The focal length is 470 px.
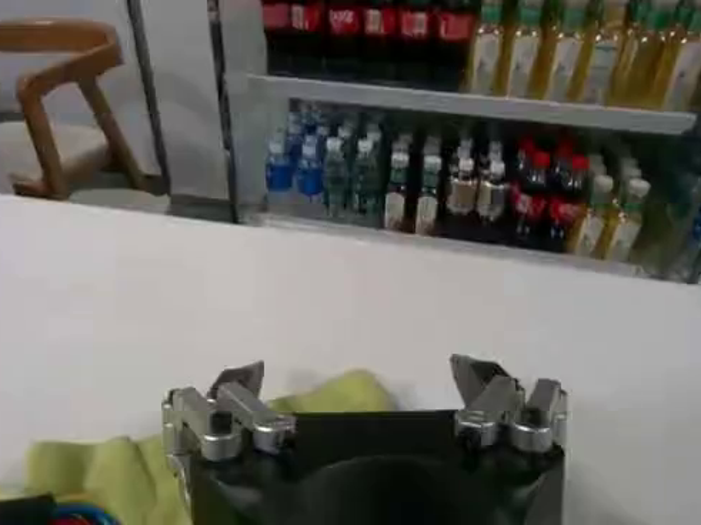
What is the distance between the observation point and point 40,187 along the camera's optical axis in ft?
3.846

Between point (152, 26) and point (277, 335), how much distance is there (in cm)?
172.3

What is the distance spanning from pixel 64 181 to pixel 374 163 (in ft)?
2.553

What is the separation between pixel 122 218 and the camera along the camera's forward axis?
1.208ft

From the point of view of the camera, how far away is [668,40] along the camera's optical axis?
85.3 centimetres

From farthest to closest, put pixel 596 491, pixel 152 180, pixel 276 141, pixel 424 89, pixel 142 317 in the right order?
1. pixel 152 180
2. pixel 276 141
3. pixel 424 89
4. pixel 142 317
5. pixel 596 491

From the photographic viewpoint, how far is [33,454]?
19.8 centimetres

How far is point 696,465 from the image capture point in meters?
0.201

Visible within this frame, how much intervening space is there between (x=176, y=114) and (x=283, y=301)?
171.2 cm

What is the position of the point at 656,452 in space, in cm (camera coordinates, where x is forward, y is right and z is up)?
(20.5, 13.5, -8.4)

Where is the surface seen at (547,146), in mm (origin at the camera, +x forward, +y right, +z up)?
(1084, 451, 266)

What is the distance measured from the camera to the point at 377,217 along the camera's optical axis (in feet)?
3.758

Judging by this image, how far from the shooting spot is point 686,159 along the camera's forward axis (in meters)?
0.912

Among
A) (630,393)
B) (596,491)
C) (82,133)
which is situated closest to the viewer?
(596,491)

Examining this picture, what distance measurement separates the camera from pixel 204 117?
1.757 meters

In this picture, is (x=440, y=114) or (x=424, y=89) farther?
(x=440, y=114)

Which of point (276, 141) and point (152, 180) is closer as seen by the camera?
point (276, 141)

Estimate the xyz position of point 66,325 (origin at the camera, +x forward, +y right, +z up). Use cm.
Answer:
(26.6, -16.2, -3.6)

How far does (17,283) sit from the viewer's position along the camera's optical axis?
0.979 ft

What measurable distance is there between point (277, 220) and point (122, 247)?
0.878m

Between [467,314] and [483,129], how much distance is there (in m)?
1.013

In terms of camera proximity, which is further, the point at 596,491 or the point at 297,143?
the point at 297,143

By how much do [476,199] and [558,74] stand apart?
0.298 m
